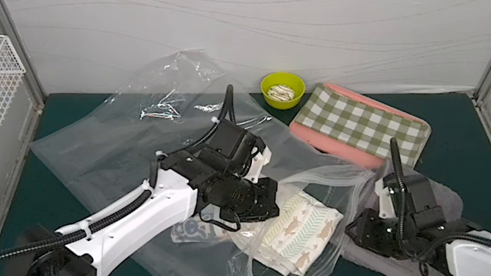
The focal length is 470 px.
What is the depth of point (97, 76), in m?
1.217
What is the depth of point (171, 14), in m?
1.065
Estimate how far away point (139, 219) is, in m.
0.535
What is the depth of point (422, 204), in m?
0.718
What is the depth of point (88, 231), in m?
0.489
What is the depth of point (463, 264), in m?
0.618
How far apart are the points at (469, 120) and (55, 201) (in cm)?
103.2
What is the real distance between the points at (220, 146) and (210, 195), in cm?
8.8
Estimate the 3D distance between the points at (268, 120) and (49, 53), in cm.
56.7
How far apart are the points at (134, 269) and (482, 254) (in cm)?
62.0
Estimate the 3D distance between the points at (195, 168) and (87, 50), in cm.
65.7
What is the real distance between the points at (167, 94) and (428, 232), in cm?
72.3
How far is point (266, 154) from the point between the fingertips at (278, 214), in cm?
11.4
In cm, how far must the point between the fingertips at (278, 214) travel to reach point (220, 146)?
22.6
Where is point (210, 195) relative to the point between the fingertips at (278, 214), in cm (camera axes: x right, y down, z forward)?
-10.8, -6.2, -22.1
